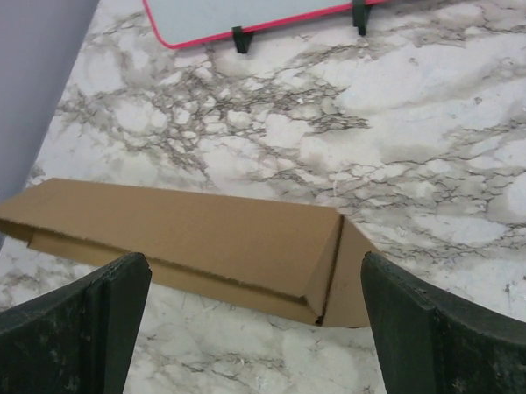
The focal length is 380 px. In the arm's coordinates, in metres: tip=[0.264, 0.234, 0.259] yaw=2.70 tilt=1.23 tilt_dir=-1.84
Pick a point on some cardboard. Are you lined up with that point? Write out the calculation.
Cardboard: at (263, 254)
Spot straight below the gripper: (291, 273)
Error right in the picture ≈ -0.017 m
Error up in the picture ≈ 0.012 m
Picture right, in the arm's axes = (cos(yaw), sin(yaw)) = (cos(2.70), sin(2.70)) = (-0.904, 0.427)
Picture up, in the arm's axes = (-sin(yaw), cos(yaw)) = (-0.427, -0.904)
Move = error right × picture right + error up × picture up = -0.017 × (-0.904, 0.427) + 0.012 × (-0.427, -0.904) = (0.010, -0.018) m
New position = tip + move = (0.264, 0.234) + (0.010, -0.018) = (0.274, 0.216) m
Distance to move = √(0.010² + (-0.018)²) = 0.021 m
Lined up (within 0.02 m)? 0.021 ≥ 0.02, so no
